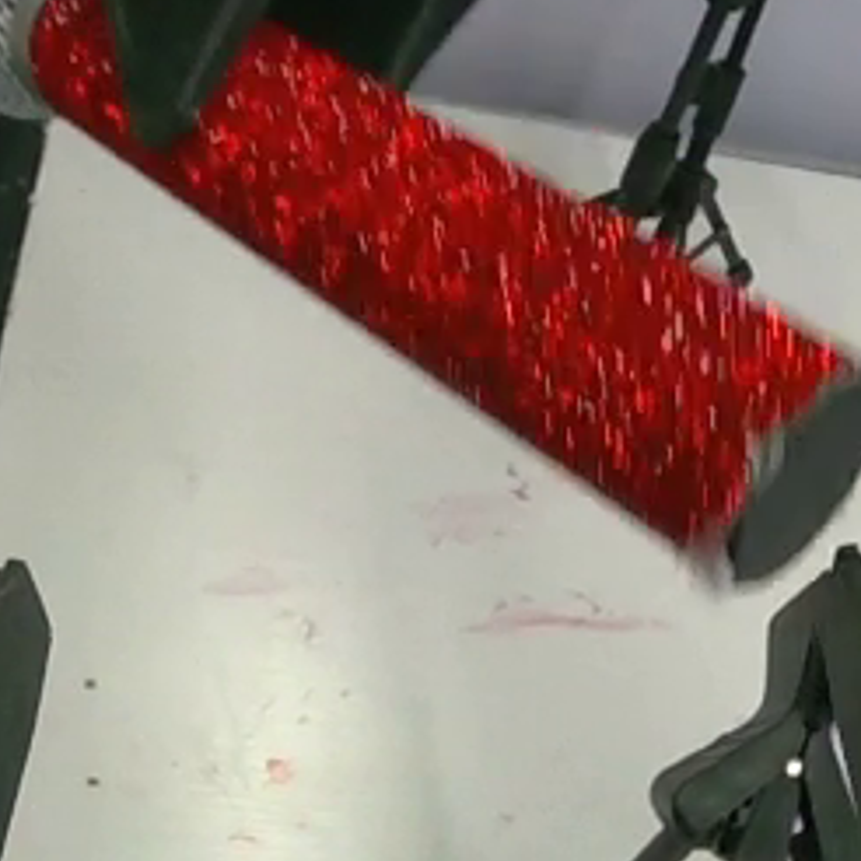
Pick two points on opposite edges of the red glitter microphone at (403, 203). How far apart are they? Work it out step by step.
Physical size ≈ 3.6 cm
Opposite edges: (340, 309), (449, 126)
Apparent size = √((449 - 340)² + (309 - 126)²) = 213 px
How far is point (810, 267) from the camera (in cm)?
93.2
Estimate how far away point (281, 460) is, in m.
0.729
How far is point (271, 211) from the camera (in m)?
0.234
